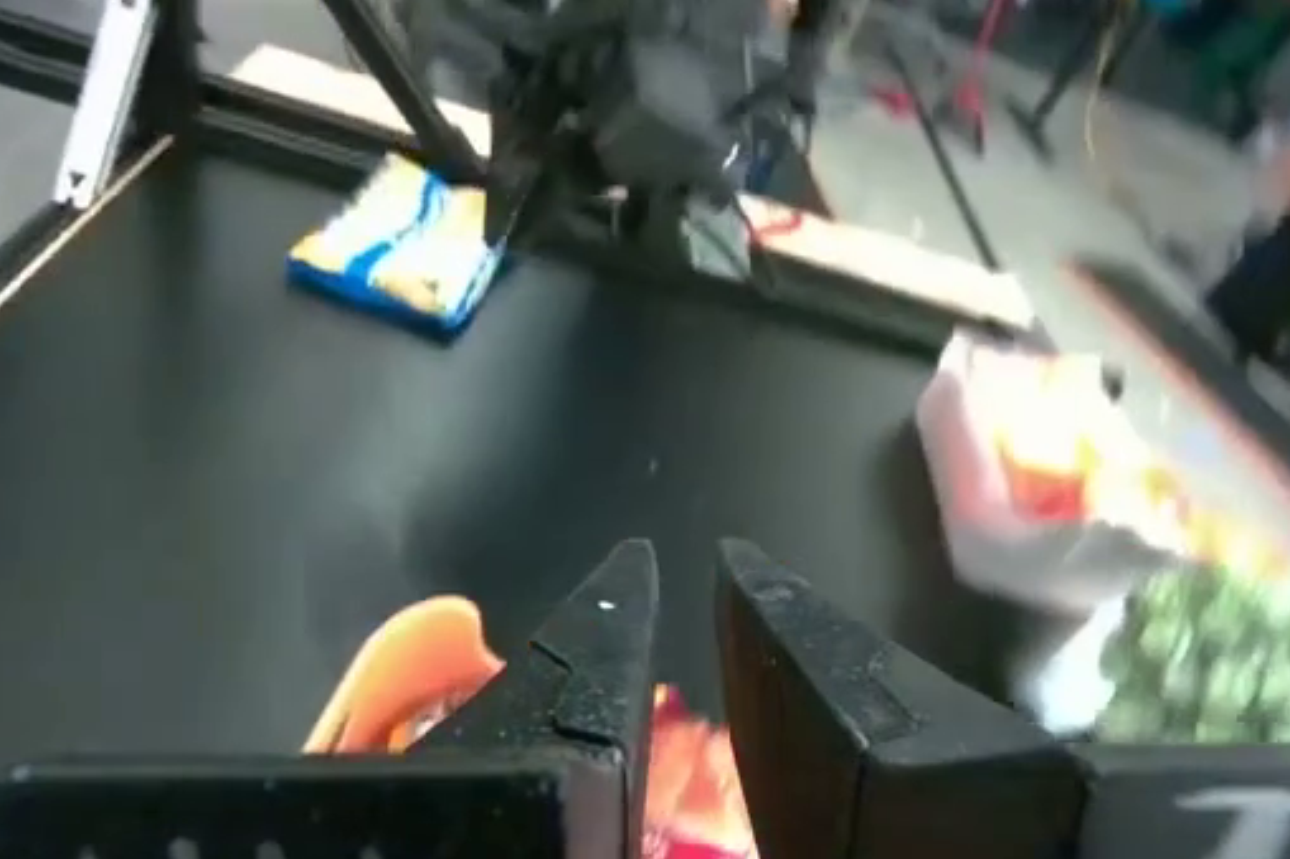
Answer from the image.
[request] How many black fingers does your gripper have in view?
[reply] There are two black gripper fingers in view.
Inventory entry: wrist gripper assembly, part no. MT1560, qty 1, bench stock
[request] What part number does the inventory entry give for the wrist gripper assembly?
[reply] MT1560
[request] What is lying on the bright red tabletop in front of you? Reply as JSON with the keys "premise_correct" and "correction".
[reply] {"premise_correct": false, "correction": "The tabletop is not bright red; it is dark, nearly black, and several colourful items are lying on it."}
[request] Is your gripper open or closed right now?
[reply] Slightly open
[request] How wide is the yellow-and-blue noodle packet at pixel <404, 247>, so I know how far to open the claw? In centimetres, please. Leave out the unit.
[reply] 10.6
